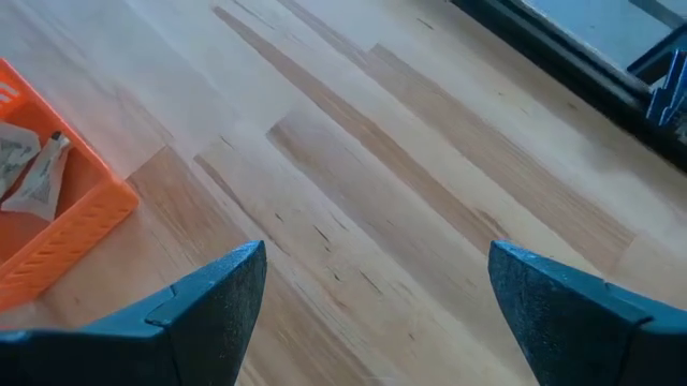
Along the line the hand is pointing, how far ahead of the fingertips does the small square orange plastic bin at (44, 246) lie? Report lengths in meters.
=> 0.062
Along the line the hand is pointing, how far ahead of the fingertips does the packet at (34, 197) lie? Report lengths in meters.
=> 0.111
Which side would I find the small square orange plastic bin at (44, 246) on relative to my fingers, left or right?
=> left
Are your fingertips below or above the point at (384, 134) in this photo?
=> below
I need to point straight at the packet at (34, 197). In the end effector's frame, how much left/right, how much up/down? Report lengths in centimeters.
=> left: 21.3 / down: 2.4
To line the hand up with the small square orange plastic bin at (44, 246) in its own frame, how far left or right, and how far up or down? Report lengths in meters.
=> left: 0.169 / down: 0.032
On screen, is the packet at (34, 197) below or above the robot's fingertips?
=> above
